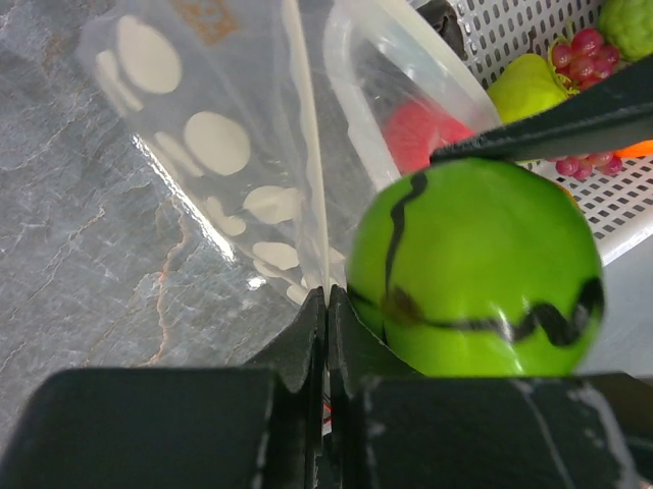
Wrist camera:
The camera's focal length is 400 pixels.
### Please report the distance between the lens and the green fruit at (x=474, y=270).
10.5 cm

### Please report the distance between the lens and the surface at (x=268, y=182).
32.7 cm

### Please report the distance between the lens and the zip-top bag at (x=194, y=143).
30.0 cm

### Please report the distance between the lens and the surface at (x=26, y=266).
29.7 cm

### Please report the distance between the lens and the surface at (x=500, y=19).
32.5 cm

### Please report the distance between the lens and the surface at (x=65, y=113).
27.0 cm

